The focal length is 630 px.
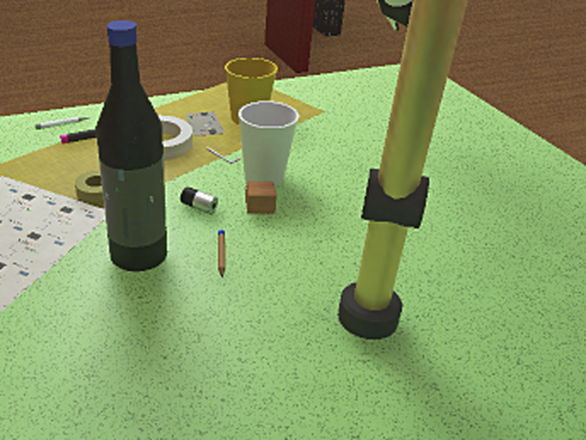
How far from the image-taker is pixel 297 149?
3.510 ft

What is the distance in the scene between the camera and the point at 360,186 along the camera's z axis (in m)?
0.988

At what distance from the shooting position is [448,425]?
0.640 meters

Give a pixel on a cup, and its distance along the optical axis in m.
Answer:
(249,86), 1.068 m

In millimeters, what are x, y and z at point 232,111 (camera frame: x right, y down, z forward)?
(-108, -193, 1121)

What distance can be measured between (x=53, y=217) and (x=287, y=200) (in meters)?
0.340

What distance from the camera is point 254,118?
96.3 centimetres

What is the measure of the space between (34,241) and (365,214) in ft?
1.480

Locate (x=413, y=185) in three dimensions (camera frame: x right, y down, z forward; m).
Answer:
(0.112, -0.033, 0.618)

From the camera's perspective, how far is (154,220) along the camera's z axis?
749 millimetres

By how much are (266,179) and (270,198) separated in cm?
6.7

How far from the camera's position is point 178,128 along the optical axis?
41.81 inches

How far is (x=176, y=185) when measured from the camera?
0.951 meters

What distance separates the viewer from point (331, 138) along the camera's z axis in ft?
3.635

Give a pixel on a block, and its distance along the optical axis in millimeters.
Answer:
(261, 198), 890 millimeters
